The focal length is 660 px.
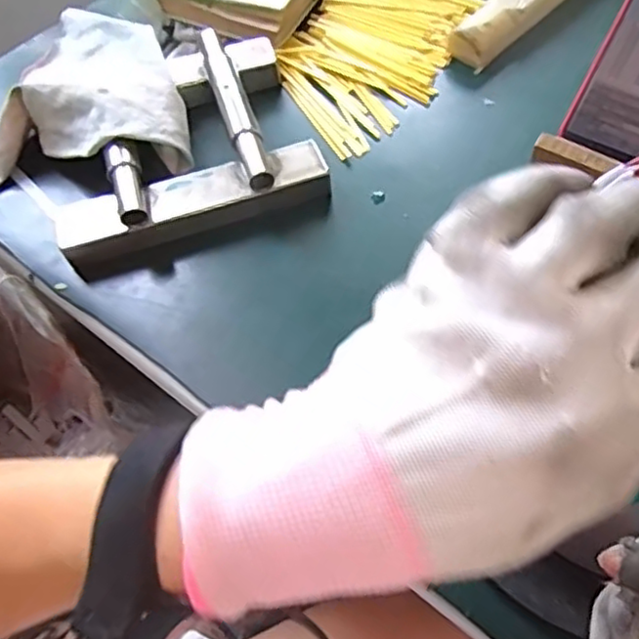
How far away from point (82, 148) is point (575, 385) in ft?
1.42

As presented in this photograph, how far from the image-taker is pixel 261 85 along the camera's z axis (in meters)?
0.56

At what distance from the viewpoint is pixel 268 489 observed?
0.18 metres

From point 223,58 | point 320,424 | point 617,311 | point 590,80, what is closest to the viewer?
point 617,311

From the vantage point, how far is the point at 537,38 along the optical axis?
1.894ft

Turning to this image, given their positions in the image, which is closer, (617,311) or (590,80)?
(617,311)

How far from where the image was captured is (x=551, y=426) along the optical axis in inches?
6.35

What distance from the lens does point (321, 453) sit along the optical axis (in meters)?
0.18

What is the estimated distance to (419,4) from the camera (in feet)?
1.99

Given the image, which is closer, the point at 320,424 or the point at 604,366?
the point at 604,366

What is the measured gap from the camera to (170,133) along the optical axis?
19.66 inches

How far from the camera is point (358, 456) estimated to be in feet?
0.57

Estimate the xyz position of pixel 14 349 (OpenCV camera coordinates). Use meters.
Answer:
(-0.407, 0.039, 0.911)

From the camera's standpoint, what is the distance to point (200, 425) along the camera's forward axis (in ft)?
0.66

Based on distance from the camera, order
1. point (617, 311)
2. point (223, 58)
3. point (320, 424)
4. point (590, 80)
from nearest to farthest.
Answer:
point (617, 311) → point (320, 424) → point (590, 80) → point (223, 58)

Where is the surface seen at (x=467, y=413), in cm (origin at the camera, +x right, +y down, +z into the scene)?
(3.8, 2.4, 16.8)

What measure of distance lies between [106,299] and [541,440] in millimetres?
375

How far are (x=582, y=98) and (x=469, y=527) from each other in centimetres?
40.0

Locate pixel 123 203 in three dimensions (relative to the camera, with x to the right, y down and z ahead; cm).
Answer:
(-13.3, -7.9, 45.8)

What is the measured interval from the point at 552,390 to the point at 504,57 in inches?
19.13

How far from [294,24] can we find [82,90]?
8.32 inches

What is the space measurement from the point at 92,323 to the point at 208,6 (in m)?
0.31

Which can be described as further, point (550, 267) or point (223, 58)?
point (223, 58)
